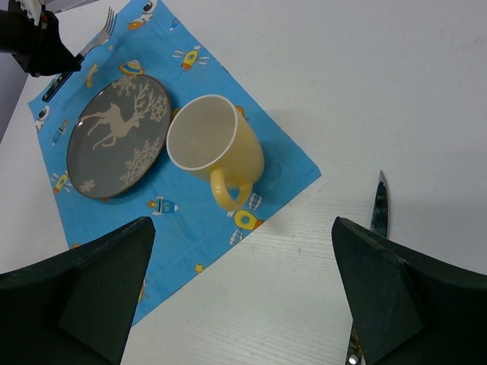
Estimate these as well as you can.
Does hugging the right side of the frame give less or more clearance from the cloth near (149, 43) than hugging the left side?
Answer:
more
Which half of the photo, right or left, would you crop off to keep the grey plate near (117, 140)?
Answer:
right
